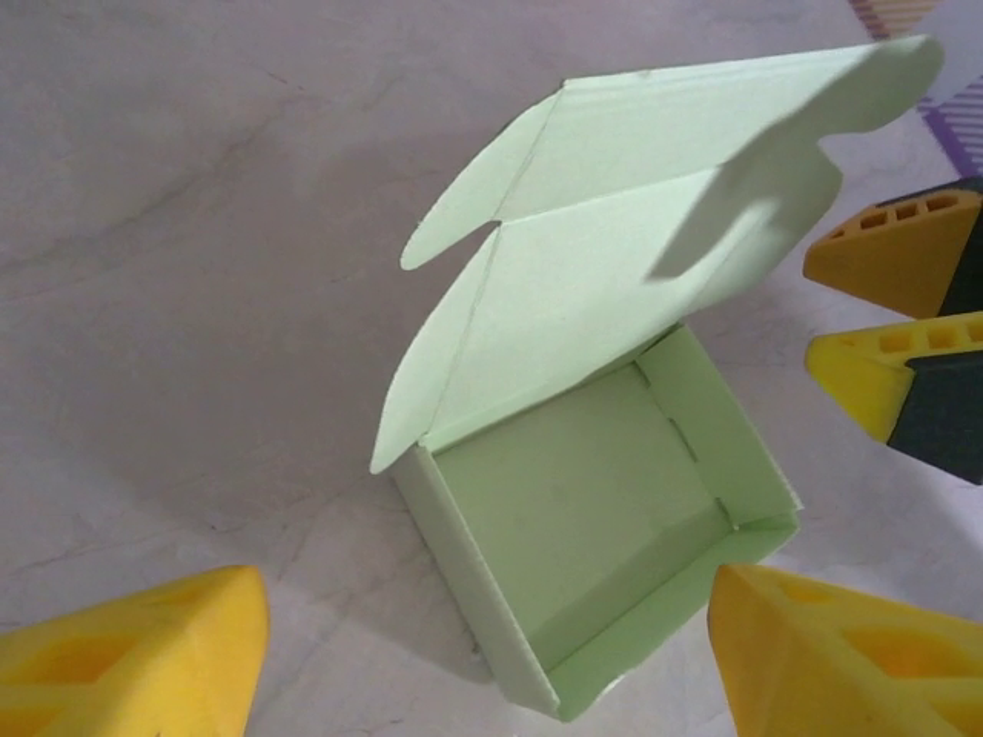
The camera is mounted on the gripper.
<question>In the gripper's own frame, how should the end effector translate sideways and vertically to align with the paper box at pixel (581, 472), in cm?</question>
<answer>right 4.6 cm, down 9.6 cm</answer>
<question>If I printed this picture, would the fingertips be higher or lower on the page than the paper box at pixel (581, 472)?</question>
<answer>lower</answer>
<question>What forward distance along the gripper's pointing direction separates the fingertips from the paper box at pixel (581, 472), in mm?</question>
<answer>167 mm</answer>
